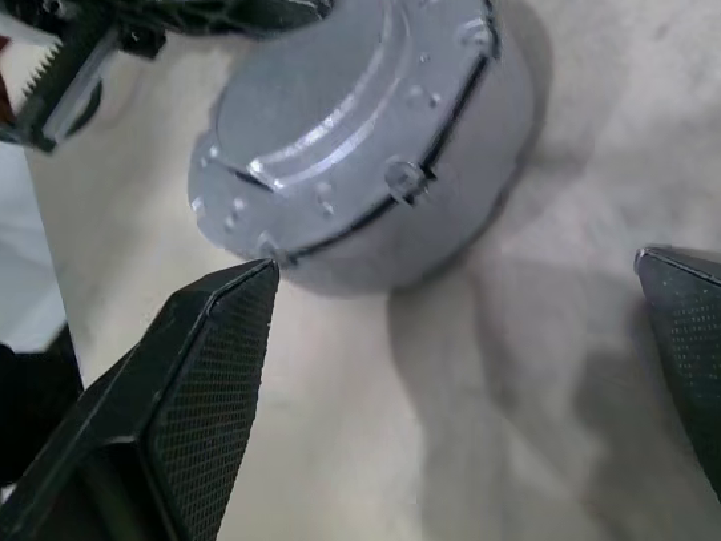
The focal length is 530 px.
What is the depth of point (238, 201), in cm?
12.0
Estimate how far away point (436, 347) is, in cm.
12.4
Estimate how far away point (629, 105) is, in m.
0.118
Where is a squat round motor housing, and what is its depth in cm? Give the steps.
Pixel: (358, 154)
Edge pixels: (241, 256), (501, 21)
Span in pixels = √((501 − 241)² + (256 − 21)²) = 350 px
Real span ≈ 7.3 cm
Depth = focal length × real span / span in pixels = 530 × 7.3 / 350 = 11.1 cm
